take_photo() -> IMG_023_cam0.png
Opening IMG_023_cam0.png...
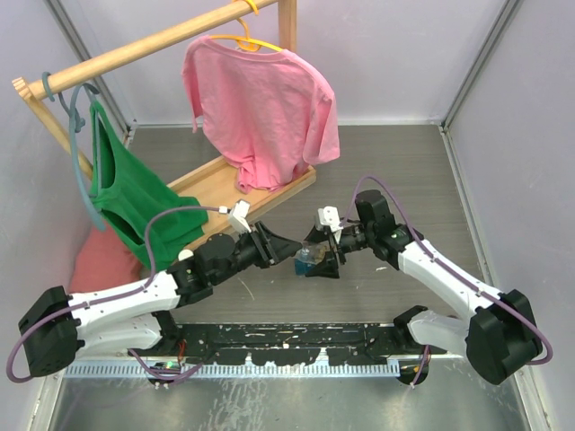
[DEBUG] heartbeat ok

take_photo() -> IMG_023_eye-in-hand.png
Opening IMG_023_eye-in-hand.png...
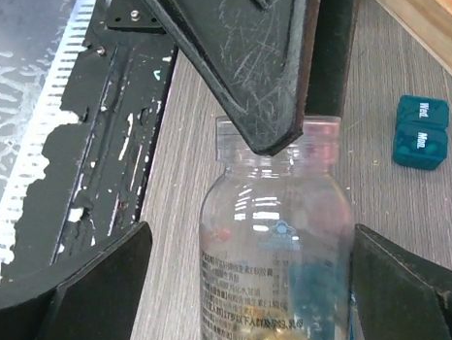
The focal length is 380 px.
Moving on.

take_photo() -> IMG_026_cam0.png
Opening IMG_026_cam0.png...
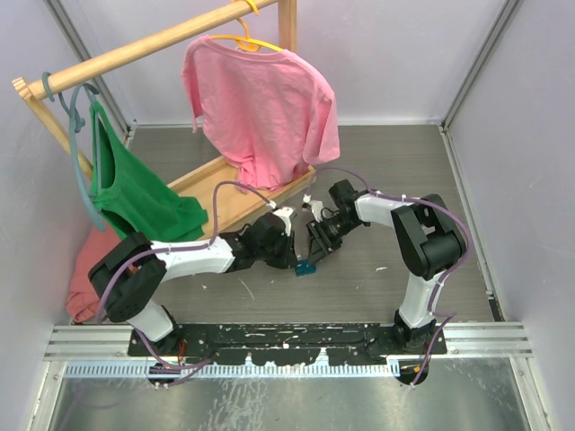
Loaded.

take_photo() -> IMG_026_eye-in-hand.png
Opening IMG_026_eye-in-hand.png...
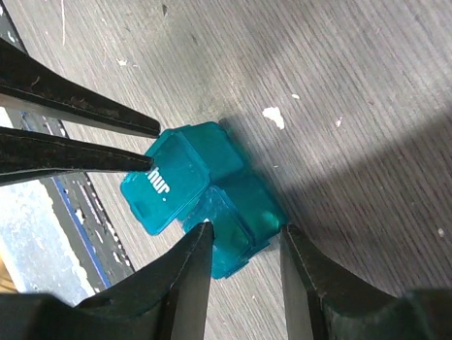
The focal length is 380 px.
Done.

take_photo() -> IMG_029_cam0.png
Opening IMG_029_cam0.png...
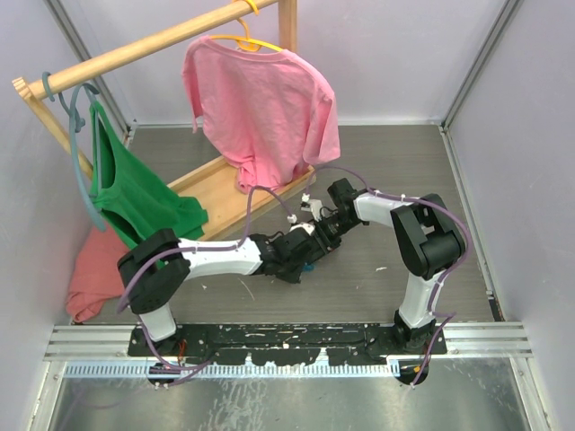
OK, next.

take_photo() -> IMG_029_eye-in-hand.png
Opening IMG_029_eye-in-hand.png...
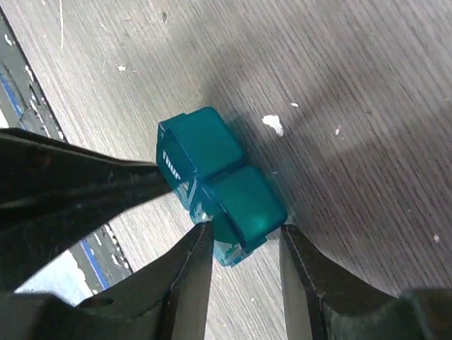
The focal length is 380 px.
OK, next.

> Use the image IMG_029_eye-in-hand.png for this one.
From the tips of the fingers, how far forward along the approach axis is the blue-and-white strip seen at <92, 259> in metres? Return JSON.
{"value_m": 0.081}
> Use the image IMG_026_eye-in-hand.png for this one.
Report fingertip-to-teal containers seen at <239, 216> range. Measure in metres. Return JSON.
{"value_m": 0.013}
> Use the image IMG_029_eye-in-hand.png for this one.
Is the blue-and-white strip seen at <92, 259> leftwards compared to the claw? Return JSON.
{"value": true}
